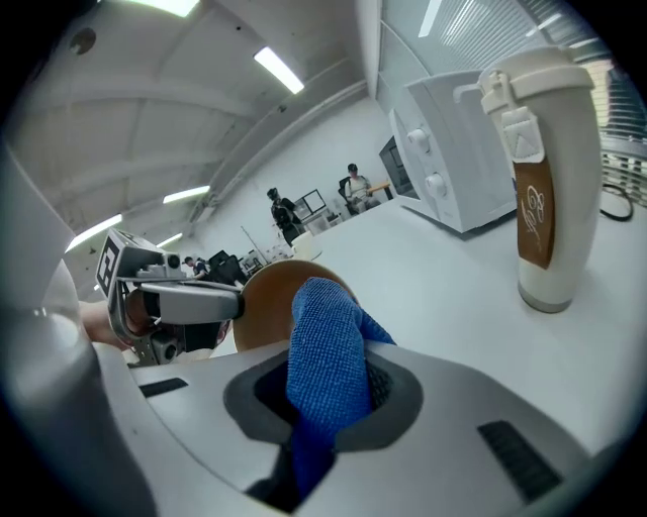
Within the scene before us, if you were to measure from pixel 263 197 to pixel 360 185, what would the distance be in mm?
2815

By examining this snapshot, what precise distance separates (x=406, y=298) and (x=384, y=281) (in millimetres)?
62

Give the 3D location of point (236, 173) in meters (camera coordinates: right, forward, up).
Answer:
(-2.483, 3.488, 2.356)

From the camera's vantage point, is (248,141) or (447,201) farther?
(248,141)

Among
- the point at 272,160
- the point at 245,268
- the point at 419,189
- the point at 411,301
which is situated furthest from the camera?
the point at 245,268

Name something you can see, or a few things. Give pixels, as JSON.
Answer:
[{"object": "cloth", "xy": [324, 342]}]

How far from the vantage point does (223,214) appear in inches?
182.49

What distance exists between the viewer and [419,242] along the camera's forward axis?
287mm

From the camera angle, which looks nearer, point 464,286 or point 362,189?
point 464,286

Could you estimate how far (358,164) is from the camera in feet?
10.131

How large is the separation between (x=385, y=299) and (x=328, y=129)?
4.088 metres

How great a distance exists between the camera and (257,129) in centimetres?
287.2

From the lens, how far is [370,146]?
2.862m

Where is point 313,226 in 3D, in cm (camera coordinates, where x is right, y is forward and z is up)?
(-32.2, 365.1, 79.5)

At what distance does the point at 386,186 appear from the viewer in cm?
169.7

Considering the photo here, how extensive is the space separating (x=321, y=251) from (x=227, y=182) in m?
4.698

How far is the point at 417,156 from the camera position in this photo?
0.716ft

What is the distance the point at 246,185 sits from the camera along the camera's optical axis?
158.55 inches
